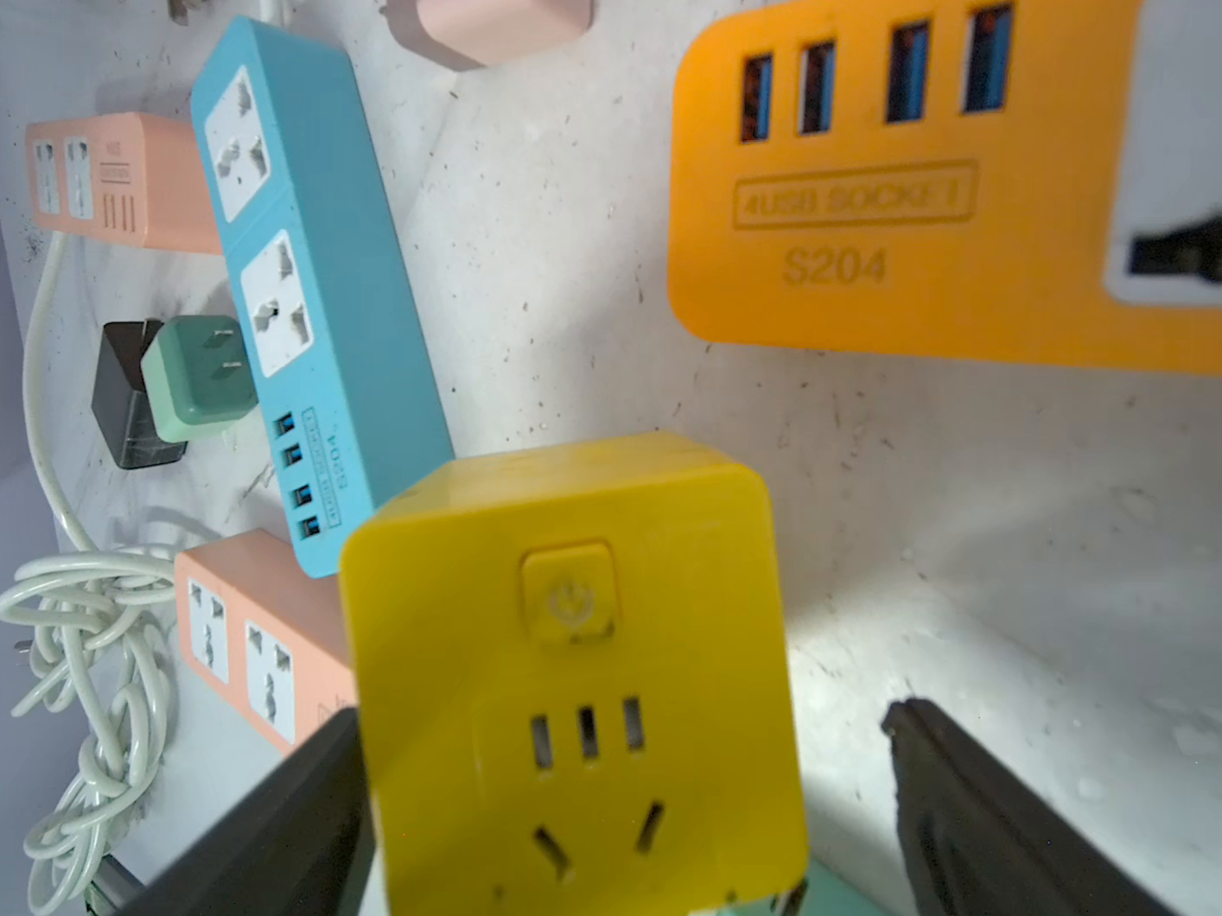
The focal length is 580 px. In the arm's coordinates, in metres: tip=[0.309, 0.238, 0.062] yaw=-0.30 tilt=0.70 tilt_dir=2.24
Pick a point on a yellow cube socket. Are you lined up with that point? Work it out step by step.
Yellow cube socket: at (569, 669)
Going straight down, the gripper lands at: (632, 736)
Gap right in the picture ≈ 0.006 m (measured in the arm's xy plane; from this camera angle, the point appears left of the landing spot)
Gap up in the picture ≈ 0.022 m
Picture right, in the arm's axes = (cos(yaw), sin(yaw)) = (cos(-0.30), sin(-0.30)) = (0.955, -0.296)
Picture up, in the arm's axes = (-sin(yaw), cos(yaw)) = (0.296, 0.955)
Move = gap right * picture right + gap up * picture up = 0.006 * (0.955, -0.296) + 0.022 * (0.296, 0.955) = (0.012, 0.019) m
Target = tip + move = (0.309, 0.238) + (0.012, 0.019) = (0.321, 0.257) m
Distance to move = sqrt(0.012^2 + 0.019^2) = 0.022 m
Lined up (within 0.02 m)? 0.022 >= 0.02, so no
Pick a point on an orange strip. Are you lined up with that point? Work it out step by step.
Orange strip: at (884, 194)
Going straight down, the gripper lands at: (632, 736)
Gap right in the picture ≈ 0.032 m
Gap up in the picture ≈ 0.079 m
Picture right, in the arm's axes = (cos(yaw), sin(yaw)) = (cos(-0.30), sin(-0.30)) = (0.955, -0.296)
Picture up, in the arm's axes = (-sin(yaw), cos(yaw)) = (0.296, 0.955)
Move = gap right * picture right + gap up * picture up = 0.032 * (0.955, -0.296) + 0.079 * (0.296, 0.955) = (0.054, 0.066) m
Target = tip + move = (0.309, 0.238) + (0.054, 0.066) = (0.363, 0.304) m
Distance to move = sqrt(0.054^2 + 0.066^2) = 0.085 m
Lined up (within 0.02 m)? 0.085 >= 0.02, so no
